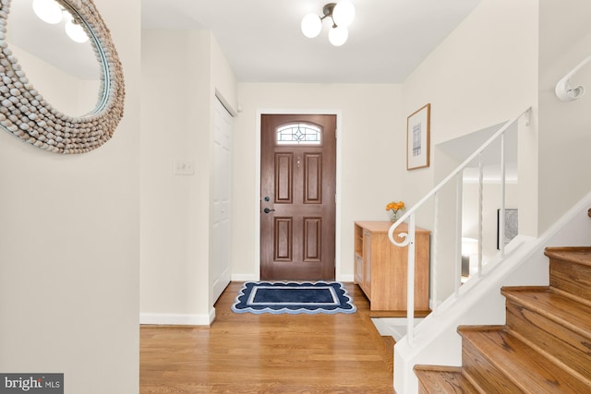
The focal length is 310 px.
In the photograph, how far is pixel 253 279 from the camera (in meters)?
3.67

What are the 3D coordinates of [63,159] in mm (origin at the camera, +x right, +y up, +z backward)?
(-683, 111, -899)

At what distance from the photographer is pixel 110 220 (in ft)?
3.63

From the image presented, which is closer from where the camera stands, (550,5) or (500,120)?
(550,5)

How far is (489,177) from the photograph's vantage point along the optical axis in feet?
12.4

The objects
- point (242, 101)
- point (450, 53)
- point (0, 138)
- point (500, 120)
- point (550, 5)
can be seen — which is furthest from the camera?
point (242, 101)

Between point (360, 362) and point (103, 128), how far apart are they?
1887mm

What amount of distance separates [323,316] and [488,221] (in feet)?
9.49

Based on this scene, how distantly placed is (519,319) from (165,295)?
94.1 inches

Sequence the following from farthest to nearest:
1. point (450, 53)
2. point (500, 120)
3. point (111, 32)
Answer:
1. point (450, 53)
2. point (500, 120)
3. point (111, 32)

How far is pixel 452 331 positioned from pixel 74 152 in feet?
5.88

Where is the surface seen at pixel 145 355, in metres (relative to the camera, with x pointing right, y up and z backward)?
(-0.99, -1.05, -2.02)

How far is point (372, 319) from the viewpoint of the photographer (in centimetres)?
261

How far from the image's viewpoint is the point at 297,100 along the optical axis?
3.65 metres

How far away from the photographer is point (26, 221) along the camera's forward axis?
2.58 ft

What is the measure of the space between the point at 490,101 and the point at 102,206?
2265mm

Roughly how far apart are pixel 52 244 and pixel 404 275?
260cm

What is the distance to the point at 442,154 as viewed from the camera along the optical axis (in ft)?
9.13

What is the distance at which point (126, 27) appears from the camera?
3.92 feet

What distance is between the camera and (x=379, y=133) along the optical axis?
145 inches

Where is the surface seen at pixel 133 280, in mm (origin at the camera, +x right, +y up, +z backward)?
(-670, -343, -1265)

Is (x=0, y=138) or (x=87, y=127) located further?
(x=87, y=127)

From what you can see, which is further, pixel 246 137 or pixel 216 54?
pixel 246 137
